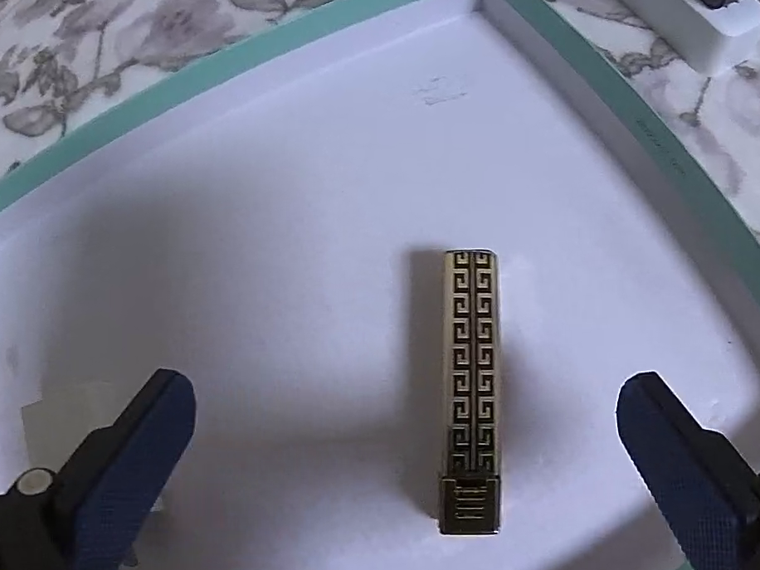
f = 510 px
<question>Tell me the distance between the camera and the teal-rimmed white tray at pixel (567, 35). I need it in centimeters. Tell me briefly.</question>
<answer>Roughly 17.8 cm from the viewpoint.</answer>
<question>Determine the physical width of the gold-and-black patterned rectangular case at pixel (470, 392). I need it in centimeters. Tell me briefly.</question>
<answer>About 1.5 cm, judging by the image.</answer>
